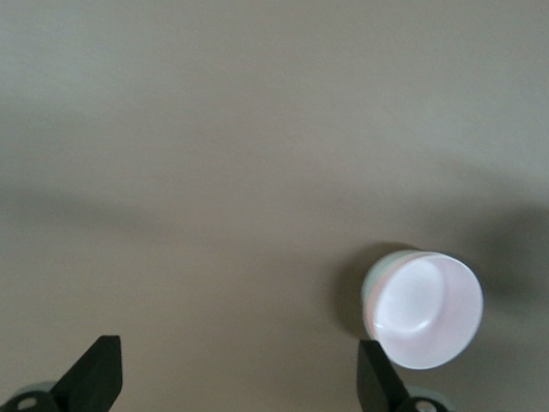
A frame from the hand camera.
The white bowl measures 0.124 m across.
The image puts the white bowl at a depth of 0.414 m.
